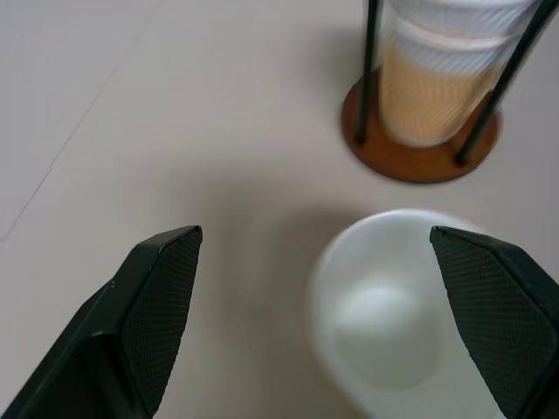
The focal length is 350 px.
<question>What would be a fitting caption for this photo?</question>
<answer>A black two-fingered gripper reaches toward a round white object on a pale surface, with a brown-based holder behind it.</answer>
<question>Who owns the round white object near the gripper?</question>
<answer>Can't tell from the photo.</answer>
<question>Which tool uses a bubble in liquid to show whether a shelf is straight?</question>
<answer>A spirit level.</answer>
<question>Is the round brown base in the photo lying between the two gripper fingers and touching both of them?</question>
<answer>No, the brown base is farther back and isn't touching the fingers.</answer>
<question>What's nearer the camera in this picture, the point seen at (384, 324) or the spot at (431, 249)?</question>
<answer>spot at (431, 249)</answer>
